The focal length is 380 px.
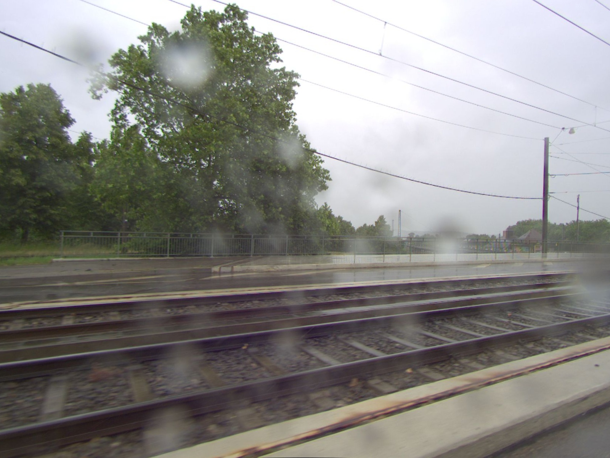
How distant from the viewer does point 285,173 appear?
22.4 meters

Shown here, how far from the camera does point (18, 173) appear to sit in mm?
25678

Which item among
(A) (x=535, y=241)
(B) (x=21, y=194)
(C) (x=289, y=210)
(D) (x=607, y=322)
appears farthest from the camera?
(A) (x=535, y=241)

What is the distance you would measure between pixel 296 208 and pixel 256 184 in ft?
9.33

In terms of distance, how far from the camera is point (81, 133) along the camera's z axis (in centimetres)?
2919

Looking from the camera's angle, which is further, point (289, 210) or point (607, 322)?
point (289, 210)

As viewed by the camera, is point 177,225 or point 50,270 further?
point 177,225

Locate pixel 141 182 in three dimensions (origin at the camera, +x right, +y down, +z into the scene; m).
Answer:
(-7.37, -2.01, 16.91)

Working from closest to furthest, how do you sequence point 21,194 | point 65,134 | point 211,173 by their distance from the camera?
point 211,173 < point 21,194 < point 65,134

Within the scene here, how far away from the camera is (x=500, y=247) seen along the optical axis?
3347cm

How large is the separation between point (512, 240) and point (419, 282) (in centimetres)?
2863

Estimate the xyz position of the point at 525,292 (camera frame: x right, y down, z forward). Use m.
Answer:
(5.28, 1.46, 8.99)

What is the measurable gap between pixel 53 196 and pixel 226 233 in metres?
15.5

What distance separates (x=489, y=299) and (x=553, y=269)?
9.78 metres

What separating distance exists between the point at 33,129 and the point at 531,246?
4257cm

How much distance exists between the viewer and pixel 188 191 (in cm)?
1968

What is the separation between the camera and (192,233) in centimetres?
2065

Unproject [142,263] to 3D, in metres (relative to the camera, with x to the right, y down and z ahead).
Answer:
(-6.52, 1.33, 14.99)

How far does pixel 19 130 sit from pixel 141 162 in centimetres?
1519

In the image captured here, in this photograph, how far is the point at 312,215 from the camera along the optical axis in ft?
74.0

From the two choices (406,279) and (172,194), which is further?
(172,194)

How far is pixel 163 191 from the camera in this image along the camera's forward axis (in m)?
18.3

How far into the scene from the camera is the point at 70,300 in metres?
6.96
